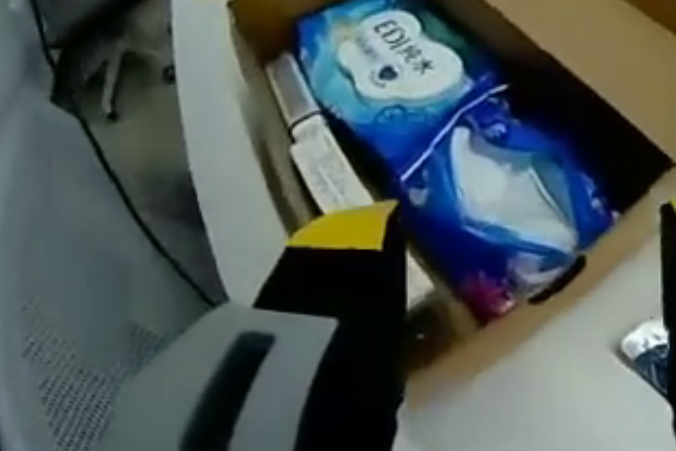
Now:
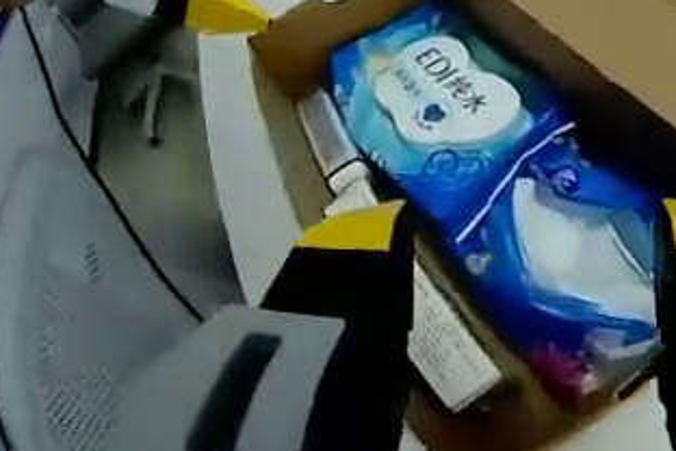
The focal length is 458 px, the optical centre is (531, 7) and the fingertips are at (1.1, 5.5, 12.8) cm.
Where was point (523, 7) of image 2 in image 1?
out of view
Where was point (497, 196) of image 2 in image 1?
[438, 142]
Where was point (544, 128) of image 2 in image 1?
[481, 88]
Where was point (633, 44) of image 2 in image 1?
[563, 22]
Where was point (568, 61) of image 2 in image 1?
[507, 35]
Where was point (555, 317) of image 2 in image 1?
[481, 240]
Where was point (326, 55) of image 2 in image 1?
[293, 23]
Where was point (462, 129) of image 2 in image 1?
[411, 87]
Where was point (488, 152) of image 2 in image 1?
[432, 109]
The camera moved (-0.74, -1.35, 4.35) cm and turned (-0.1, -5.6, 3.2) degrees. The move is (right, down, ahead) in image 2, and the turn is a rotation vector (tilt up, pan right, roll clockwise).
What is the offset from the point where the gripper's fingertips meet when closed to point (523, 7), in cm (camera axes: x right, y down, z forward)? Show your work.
In image 1: out of view, so can't triangulate
Estimated depth ≈ 24.8 cm
Right of the camera = (x − centre x) × depth / focal length = (523 − 531) × 24.8 / 458 = -0.4 cm
Down from the camera = (y − centre y) × depth / focal length = (7 − 7) × 24.8 / 458 = 0.0 cm
Offset = (right, down, depth) − fingertips = (-0.4, 0.0, 24.8) − (1.1, 5.5, 12.8) = (-1.5, -5.5, 12.0) cm
Is that point where the fingertips would close? no
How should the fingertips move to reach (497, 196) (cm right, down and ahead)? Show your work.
In image 1: (438, 142)
Lens distortion: too large to triangulate
Estimated depth ≈ 21.0 cm
Right of the camera ≈ -1.7 cm
Down from the camera ≈ 9.2 cm
Offset = (right, down, depth) − fingertips = (-1.7, 9.2, 21.0) − (1.1, 5.5, 12.8) = (-2.8, 3.7, 8.2) cm
Is that point where the fingertips would close? no
